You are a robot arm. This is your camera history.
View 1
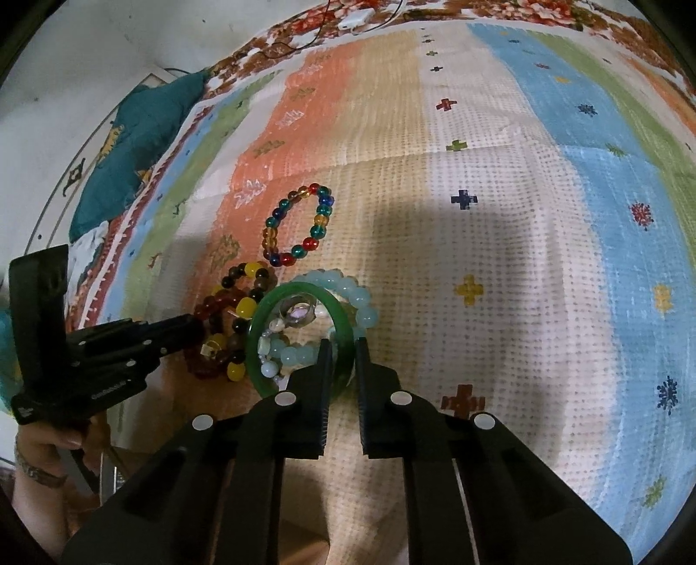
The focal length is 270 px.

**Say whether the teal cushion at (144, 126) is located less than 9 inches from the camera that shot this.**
No

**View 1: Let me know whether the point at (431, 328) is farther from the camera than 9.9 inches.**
No

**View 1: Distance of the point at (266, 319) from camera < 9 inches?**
Yes

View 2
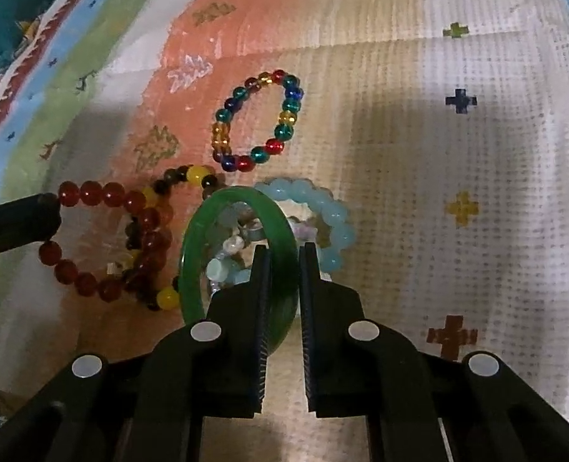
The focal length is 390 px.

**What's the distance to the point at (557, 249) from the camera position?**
5.2 inches

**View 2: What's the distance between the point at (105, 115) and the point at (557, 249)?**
12.9 inches

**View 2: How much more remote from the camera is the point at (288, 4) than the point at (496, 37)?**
3.1 inches

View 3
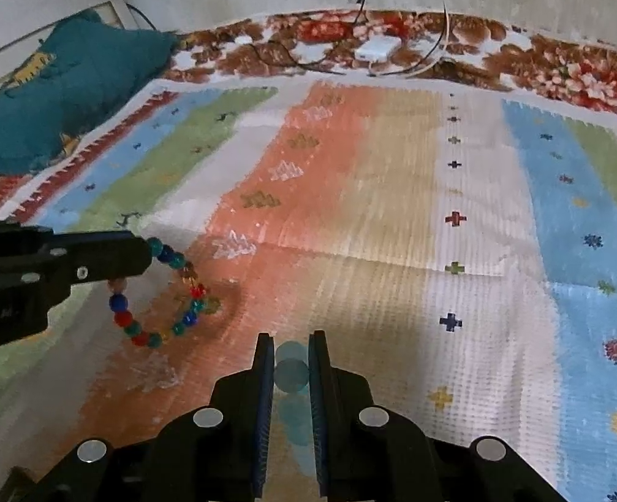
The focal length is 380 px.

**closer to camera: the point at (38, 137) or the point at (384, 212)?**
The point at (384, 212)

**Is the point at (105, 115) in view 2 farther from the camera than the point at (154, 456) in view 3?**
Yes

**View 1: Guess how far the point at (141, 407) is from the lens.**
7.2 inches

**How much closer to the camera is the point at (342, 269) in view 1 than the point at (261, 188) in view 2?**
1.5 inches

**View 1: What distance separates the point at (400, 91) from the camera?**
8.9 inches

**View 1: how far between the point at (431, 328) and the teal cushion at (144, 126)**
34.2 inches

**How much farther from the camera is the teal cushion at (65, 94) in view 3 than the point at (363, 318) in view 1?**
17.8 inches

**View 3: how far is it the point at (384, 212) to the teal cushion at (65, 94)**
26.4 inches

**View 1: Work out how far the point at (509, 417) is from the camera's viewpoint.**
3.7 inches

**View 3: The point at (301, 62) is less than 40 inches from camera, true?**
Yes

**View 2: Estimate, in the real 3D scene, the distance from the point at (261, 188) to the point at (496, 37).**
6.4 inches

